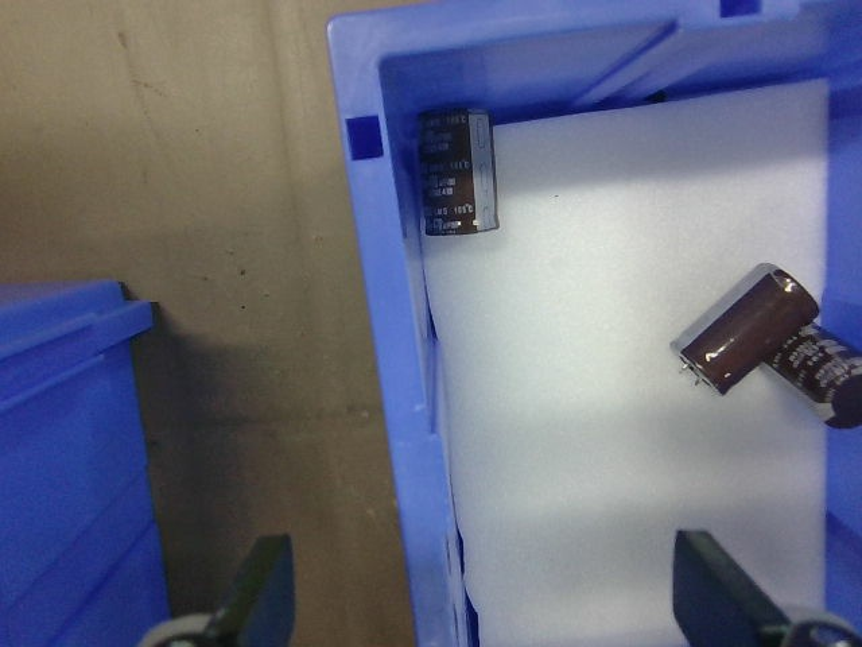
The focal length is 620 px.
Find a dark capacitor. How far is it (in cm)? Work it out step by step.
Location: (746, 326)
Edge pixels: (696, 373), (797, 282)
Apparent size = sqrt((797 - 696)^2 + (373 - 282)^2) = 136 px
Actual size ≈ 5.1 cm
Depth = focal length * actual size / apparent size = 620 * 5.1 / 136 = 23.2 cm
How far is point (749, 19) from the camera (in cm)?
15.2
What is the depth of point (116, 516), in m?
0.27
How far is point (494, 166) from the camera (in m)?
0.24
